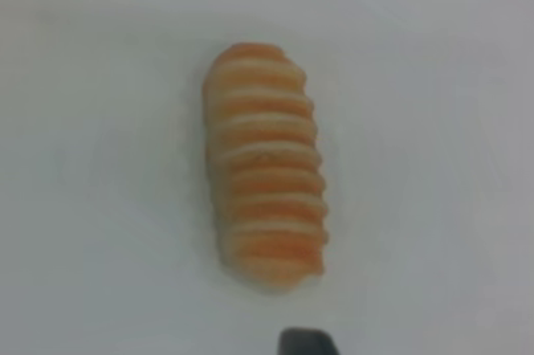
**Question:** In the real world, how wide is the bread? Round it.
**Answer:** Roughly 6 cm.

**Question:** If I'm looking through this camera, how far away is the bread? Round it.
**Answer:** Roughly 43 cm.

